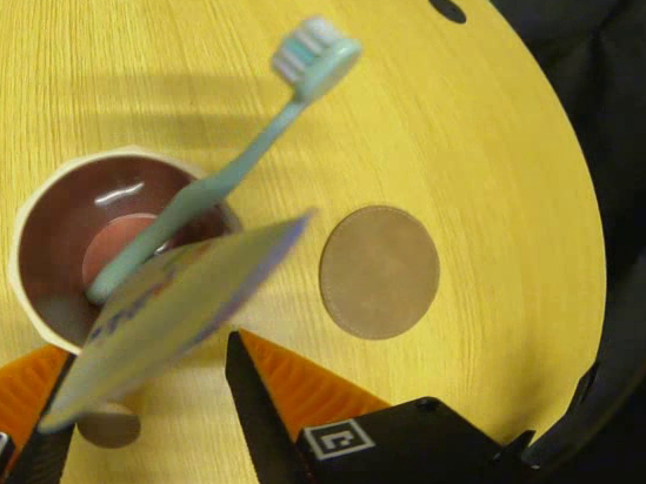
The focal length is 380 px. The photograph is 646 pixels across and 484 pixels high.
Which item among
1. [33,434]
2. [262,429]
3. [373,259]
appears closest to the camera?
[33,434]

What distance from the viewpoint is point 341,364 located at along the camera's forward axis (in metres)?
0.220

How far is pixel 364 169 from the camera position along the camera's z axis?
0.797ft

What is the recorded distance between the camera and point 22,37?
165 millimetres

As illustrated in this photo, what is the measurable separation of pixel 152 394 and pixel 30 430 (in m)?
0.118

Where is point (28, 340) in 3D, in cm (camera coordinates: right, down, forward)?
(-14.8, 6.9, 15.1)

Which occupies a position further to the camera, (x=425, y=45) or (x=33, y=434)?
(x=425, y=45)

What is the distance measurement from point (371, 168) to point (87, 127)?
0.599 feet

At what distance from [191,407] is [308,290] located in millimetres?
99

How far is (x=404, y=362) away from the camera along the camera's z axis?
23.8 cm

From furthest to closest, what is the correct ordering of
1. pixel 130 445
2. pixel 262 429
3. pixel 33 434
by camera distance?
pixel 130 445 → pixel 262 429 → pixel 33 434

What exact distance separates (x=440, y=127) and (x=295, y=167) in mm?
135

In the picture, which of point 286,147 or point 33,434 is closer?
point 33,434

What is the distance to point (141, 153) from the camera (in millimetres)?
98

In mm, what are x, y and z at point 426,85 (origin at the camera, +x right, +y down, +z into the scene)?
(98, -137, 284)

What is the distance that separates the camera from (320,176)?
0.230 meters

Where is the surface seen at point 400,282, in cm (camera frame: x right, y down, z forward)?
(5.2, 3.0, 24.1)

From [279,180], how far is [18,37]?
0.227 meters

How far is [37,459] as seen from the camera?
0.058 metres

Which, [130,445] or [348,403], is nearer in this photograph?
[348,403]

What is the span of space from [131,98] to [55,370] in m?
0.184

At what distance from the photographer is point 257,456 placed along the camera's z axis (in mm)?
96

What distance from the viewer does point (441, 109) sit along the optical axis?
0.932 ft
